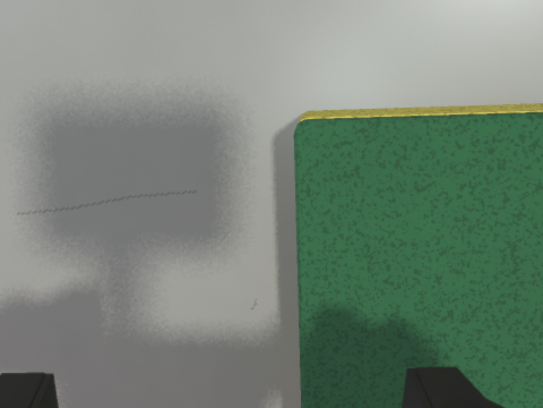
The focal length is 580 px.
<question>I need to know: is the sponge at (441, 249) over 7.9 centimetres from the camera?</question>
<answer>yes</answer>
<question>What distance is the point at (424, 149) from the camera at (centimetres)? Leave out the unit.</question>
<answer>14.5</answer>
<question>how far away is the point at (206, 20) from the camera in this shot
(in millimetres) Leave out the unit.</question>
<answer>168</answer>
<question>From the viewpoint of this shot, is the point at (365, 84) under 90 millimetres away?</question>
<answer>no</answer>
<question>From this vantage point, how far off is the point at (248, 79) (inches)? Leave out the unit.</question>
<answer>6.7</answer>
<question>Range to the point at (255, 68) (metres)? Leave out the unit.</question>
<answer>0.170</answer>
